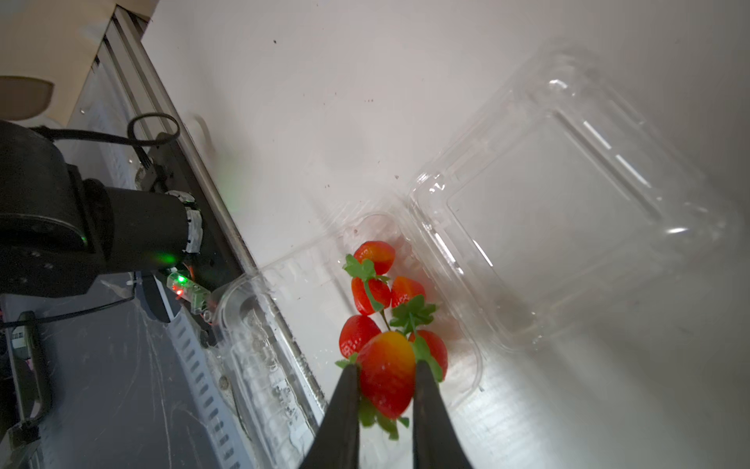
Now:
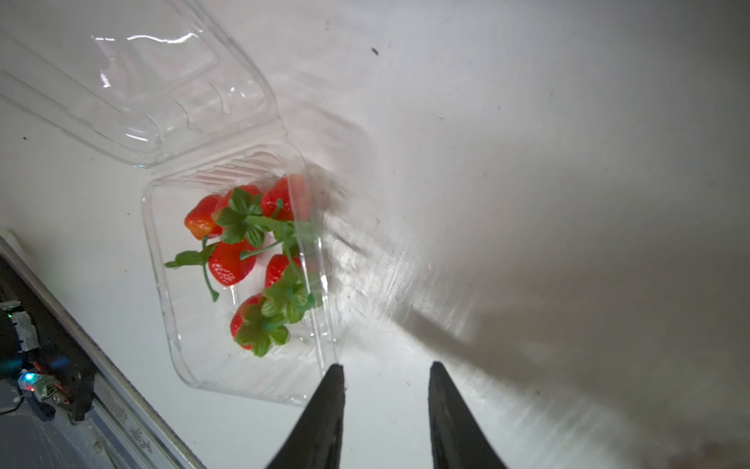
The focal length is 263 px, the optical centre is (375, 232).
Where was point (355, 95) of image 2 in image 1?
out of view
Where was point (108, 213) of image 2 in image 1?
[380, 170]
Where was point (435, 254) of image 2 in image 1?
out of view
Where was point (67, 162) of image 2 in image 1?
[347, 100]
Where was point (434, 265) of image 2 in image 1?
out of view
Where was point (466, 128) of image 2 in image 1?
out of view
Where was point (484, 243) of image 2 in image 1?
out of view
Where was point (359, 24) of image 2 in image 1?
out of view
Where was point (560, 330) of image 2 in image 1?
out of view
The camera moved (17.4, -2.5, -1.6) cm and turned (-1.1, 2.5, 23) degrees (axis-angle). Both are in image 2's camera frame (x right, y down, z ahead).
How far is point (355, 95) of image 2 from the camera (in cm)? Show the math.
In image 1: out of view, so can't triangulate
Estimated depth ≈ 11.2 cm
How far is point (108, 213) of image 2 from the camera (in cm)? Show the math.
In image 1: (380, 170)
Lens distortion: small
Corrected for the turn = (380, 170) rotated by (1.1, -2.5, -23) degrees = (343, 170)
Disparity in x = 343 - 108 = 235 px
Pixels from centre = 343 - 375 = -32 px
Depth = (focal length × move right - pixels from centre × move ahead) / disparity = (263 × 17.4 - (-32) × (-1.6)) / 235 = (4576.2 - 51.2) / 235 = 4525 / 235 = 19.3 cm
